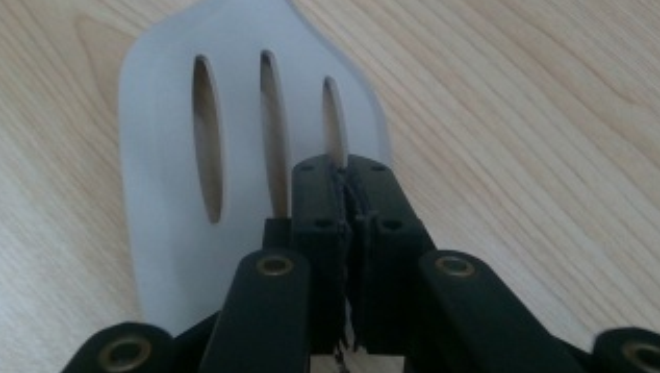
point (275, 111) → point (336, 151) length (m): 0.021
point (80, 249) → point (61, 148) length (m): 0.029
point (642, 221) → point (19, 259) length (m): 0.193
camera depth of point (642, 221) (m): 0.163
